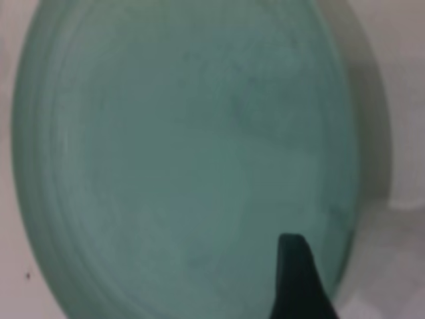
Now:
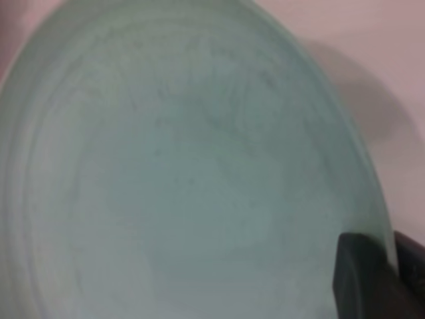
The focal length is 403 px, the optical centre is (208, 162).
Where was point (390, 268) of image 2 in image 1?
on the gripper
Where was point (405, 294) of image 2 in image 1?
on the gripper
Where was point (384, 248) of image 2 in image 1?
on the gripper
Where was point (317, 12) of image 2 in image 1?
out of view
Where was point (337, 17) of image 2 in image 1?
out of view
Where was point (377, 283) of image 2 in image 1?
on the gripper
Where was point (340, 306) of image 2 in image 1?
on the gripper
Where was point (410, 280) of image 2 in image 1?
on the gripper
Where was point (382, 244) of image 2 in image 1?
on the gripper
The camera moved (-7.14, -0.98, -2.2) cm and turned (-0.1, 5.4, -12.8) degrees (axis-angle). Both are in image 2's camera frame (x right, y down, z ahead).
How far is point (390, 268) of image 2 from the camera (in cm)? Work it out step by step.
Same point in image 1: it moves with the camera, so can't triangulate
Depth ≈ 10.4 cm
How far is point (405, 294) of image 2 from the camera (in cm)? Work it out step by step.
Same point in image 1: it moves with the camera, so can't triangulate
Depth ≈ 9.2 cm
